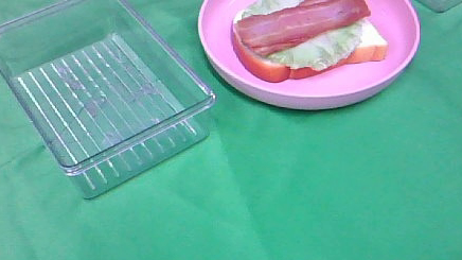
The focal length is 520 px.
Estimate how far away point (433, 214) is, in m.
0.41
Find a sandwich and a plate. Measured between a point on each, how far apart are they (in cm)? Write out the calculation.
Sandwich: at (301, 33), depth: about 49.2 cm
Plate: at (343, 86), depth: about 48.8 cm
Difference in the image plane: about 6.4 cm
Depth difference = 49.2 - 48.8 = 0.4 cm
Straight-line distance = sqrt(difference in the image plane^2 + depth difference^2) = sqrt(6.4^2 + 0.4^2) = 6.4 cm
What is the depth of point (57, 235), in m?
0.41
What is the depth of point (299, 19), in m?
0.50
